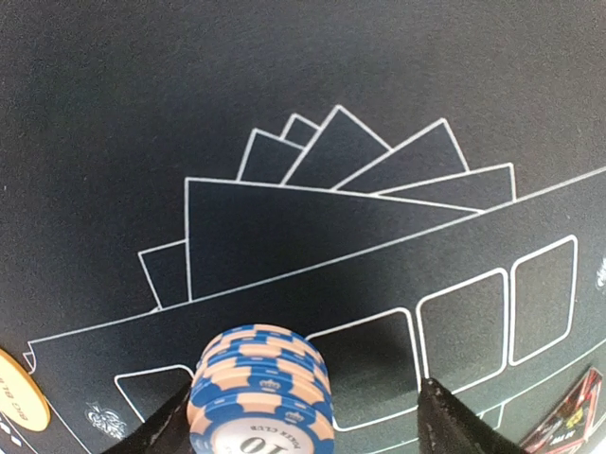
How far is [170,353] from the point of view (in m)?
0.089

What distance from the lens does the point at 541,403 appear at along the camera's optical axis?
0.110 m

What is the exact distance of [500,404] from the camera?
10.6 cm

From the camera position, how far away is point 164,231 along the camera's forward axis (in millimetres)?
80

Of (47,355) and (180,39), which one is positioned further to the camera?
(47,355)

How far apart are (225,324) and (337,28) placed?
86 millimetres

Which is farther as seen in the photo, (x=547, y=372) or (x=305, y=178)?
(x=547, y=372)

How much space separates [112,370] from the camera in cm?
9.1

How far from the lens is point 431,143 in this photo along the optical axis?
0.256 ft

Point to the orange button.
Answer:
(18, 406)

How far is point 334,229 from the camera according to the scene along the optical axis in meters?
0.082

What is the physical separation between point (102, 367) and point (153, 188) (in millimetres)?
69

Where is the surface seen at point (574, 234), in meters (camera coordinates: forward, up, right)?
(0.088, 0.000, 0.095)

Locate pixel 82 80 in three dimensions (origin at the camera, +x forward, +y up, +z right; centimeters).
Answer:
(6.7, 4.3, -6.3)

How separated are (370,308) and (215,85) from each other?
73 millimetres

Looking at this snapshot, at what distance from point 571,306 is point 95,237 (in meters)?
0.170

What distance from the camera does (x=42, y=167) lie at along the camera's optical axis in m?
0.072
